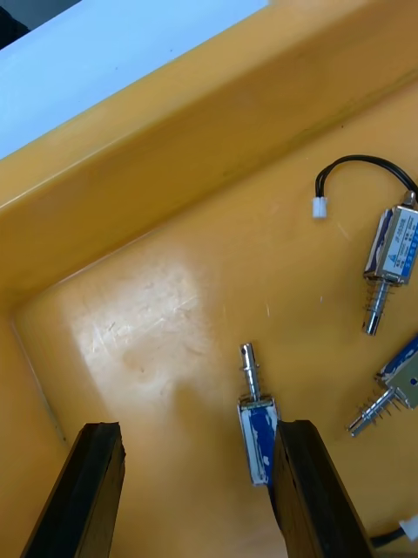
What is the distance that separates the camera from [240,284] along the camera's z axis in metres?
0.156

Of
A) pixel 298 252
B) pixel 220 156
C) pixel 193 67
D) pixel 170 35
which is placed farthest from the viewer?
pixel 170 35

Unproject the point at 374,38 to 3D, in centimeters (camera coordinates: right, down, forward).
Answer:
(5.8, -7.7, 11.2)

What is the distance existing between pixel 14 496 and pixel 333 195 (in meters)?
0.175

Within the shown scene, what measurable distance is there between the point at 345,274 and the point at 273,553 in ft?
0.394

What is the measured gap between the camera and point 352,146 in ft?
0.514

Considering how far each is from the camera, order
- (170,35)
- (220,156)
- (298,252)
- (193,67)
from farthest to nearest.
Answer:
(170,35), (298,252), (220,156), (193,67)

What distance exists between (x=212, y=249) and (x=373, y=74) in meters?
0.096

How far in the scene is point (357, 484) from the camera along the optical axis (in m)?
0.139

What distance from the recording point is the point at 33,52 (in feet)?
0.625

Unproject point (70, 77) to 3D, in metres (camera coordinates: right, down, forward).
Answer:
(-0.071, -0.105, 0.185)

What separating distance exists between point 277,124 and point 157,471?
15.4 centimetres

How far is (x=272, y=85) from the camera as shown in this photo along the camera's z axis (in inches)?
4.28

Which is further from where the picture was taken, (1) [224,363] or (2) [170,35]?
(2) [170,35]

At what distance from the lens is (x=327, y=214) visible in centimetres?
15.4

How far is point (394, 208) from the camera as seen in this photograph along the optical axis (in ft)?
0.454

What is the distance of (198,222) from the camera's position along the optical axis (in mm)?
161

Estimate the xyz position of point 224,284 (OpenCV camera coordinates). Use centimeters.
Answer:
(1.1, 0.6, 15.7)

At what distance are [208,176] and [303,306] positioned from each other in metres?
0.070

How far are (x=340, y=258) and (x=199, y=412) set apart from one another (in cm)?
9.2

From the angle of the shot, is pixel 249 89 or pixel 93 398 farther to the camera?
pixel 93 398

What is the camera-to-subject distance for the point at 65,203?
0.370 feet

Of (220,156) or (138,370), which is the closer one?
(220,156)
